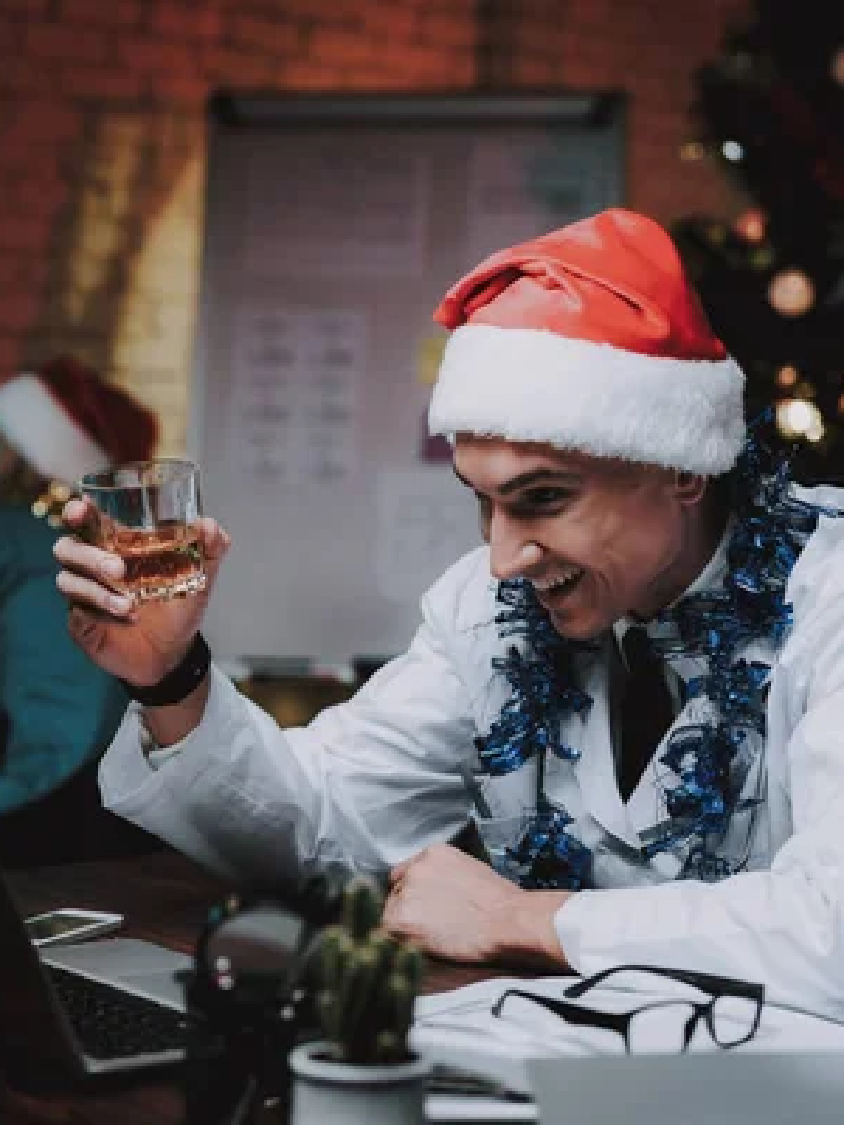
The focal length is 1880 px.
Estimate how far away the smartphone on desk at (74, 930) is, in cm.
150.4
